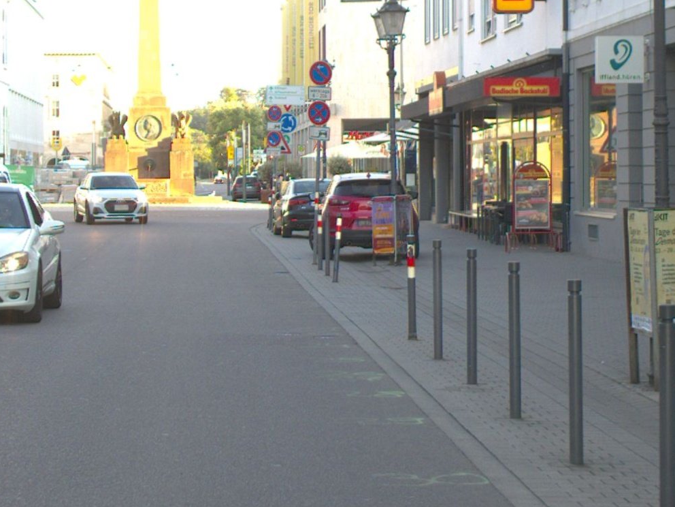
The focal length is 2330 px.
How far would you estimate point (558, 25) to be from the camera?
47.1 m

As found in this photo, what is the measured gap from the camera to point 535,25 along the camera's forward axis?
165ft

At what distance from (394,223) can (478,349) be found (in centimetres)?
2066

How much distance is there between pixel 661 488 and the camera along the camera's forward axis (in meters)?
11.6

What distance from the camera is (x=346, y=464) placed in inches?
476

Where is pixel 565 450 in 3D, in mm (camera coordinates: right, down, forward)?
(1253, 1078, 12966)

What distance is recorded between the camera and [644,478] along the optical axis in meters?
11.9

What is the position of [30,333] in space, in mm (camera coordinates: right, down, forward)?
(-2754, 716, 20900)

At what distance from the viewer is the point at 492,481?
11.6m

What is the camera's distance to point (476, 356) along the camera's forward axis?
1936 cm

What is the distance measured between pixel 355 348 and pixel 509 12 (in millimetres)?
37069

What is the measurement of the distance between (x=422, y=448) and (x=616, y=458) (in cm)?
108

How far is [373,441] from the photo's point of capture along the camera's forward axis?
13.2 m

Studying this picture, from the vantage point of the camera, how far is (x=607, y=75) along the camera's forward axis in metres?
42.1

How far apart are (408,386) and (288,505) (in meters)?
5.88

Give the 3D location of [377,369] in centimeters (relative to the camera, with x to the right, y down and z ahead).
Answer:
(31, 88, 1798)
